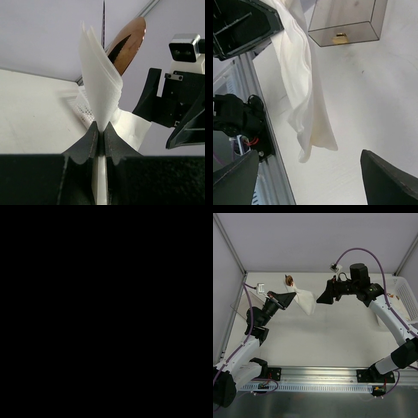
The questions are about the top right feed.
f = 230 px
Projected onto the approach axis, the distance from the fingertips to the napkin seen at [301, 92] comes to 6.8 cm.
